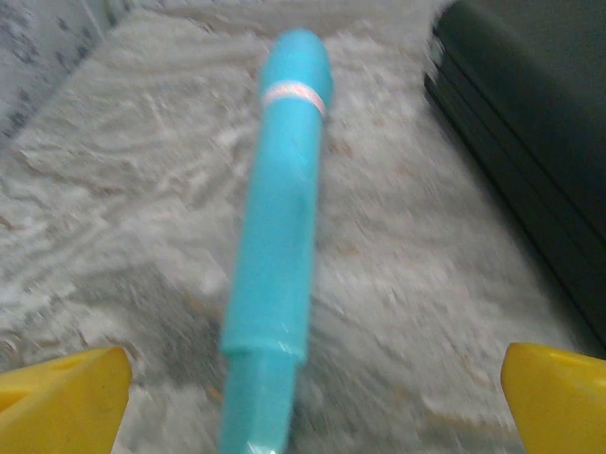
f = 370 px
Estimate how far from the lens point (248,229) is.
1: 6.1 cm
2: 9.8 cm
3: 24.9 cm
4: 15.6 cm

4

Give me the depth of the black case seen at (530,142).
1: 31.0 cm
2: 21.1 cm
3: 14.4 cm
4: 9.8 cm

3

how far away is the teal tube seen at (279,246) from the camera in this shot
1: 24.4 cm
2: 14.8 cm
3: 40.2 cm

2

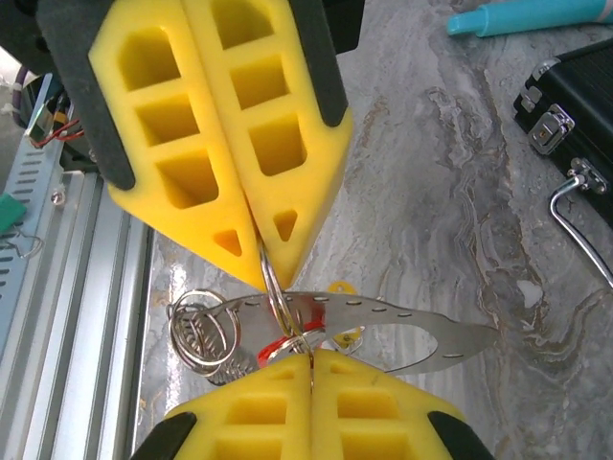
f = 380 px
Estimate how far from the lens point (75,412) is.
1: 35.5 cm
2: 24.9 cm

2

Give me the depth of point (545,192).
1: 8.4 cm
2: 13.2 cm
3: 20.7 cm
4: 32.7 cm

4

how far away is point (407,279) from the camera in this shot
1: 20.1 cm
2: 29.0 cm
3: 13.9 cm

2

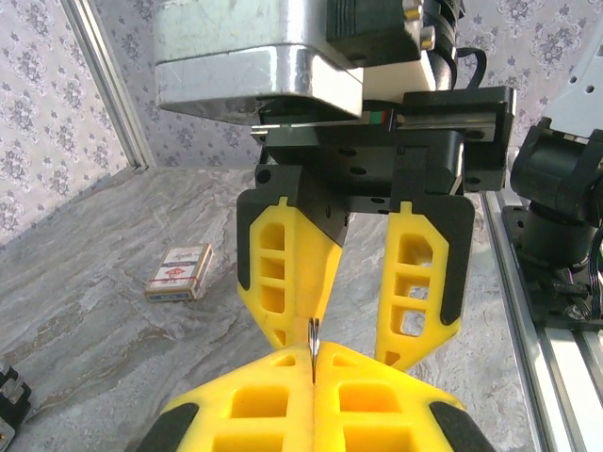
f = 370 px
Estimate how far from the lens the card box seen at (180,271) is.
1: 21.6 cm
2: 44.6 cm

2

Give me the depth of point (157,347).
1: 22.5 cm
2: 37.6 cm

2

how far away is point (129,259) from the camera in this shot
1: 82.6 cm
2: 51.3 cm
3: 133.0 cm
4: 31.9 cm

2

